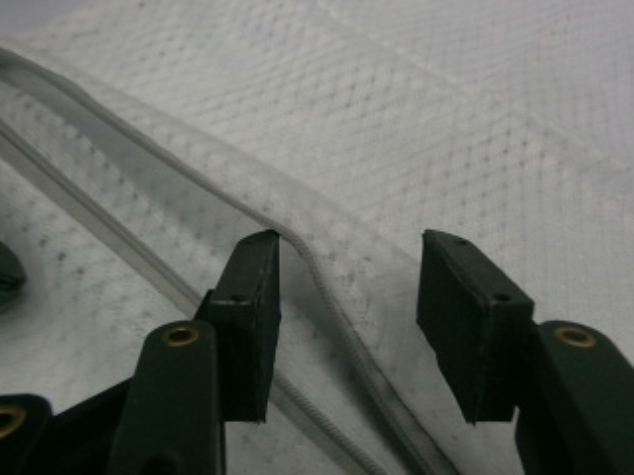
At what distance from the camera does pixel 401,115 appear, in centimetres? The camera is 15.0 centimetres from pixel 401,115.
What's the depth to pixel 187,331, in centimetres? It's 6.8 centimetres away.
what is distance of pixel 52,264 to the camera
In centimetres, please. 10.0 centimetres, roughly.
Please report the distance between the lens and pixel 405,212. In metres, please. 0.130 metres or so.
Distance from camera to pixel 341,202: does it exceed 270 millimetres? no
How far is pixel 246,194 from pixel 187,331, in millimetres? Around 52 millimetres.
